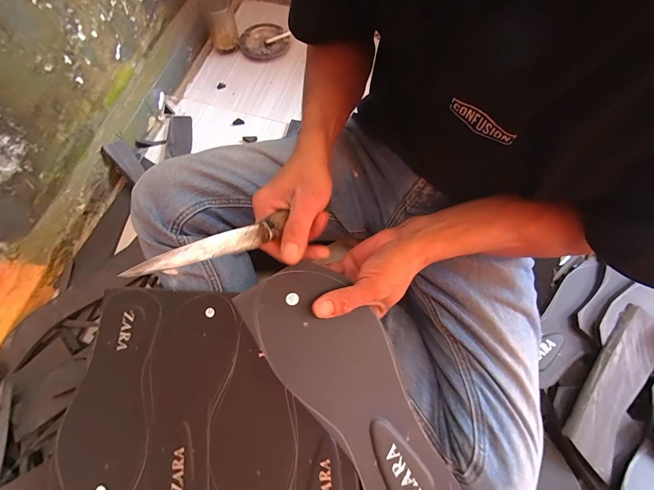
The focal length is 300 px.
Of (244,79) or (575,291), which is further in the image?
(244,79)

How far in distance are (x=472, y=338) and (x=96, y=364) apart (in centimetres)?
45.1

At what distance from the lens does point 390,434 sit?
0.260 m

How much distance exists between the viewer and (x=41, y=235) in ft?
1.641

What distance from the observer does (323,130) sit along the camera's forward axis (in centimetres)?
30.9

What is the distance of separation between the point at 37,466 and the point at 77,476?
0.310 ft

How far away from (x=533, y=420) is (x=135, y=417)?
17.74 inches

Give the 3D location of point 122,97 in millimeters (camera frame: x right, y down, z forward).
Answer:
(-407, -293, 592)

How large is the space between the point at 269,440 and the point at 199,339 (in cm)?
14.5

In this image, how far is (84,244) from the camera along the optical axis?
1.738 feet

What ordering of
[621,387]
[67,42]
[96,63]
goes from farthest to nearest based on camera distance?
[96,63]
[67,42]
[621,387]

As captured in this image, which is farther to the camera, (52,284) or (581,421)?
(52,284)

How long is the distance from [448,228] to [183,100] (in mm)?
637

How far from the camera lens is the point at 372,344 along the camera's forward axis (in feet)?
0.905

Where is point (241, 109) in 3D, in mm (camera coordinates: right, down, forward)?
(-186, -296, 649)

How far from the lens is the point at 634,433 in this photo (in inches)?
15.75

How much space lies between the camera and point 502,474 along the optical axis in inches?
11.54

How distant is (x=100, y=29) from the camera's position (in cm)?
52.0

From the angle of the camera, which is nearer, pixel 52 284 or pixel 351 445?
pixel 351 445

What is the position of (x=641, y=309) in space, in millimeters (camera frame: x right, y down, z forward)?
(485, 100, 459)

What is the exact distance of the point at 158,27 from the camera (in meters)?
0.637

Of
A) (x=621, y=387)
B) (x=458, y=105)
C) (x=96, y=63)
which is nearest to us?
(x=458, y=105)

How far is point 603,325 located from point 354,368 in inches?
17.32
